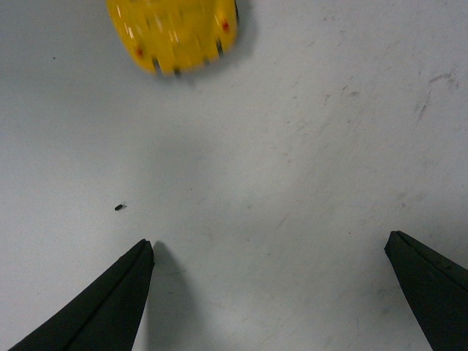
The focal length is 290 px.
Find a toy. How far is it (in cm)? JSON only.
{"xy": [171, 36], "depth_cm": 10.2}
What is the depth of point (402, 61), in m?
0.113
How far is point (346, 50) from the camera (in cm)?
11.5
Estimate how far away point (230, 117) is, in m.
0.110
